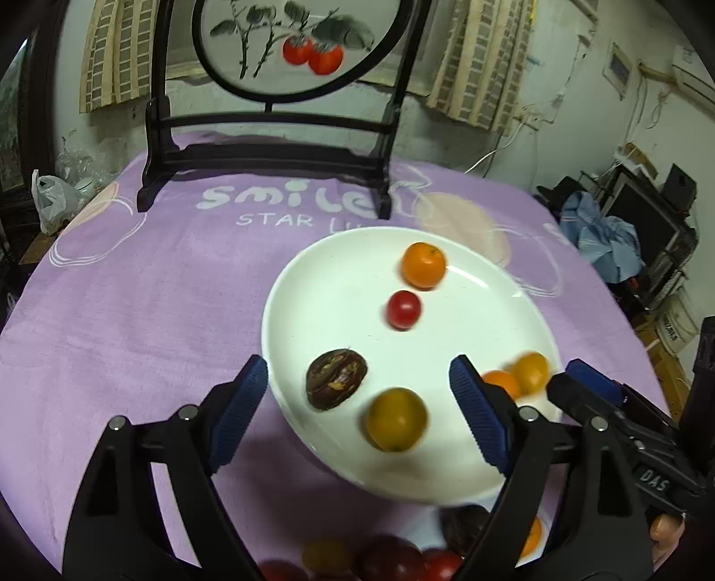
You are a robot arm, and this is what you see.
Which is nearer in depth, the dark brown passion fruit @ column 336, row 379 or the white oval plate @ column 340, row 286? the dark brown passion fruit
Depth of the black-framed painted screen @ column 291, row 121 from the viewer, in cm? 31.4 cm
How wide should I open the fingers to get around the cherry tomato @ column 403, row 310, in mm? 29 mm
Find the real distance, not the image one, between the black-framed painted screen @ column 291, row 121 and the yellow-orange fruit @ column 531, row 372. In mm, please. 389 mm
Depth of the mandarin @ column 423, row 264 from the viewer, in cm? 24.8 cm
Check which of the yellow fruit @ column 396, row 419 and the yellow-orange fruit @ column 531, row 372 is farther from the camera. the yellow-orange fruit
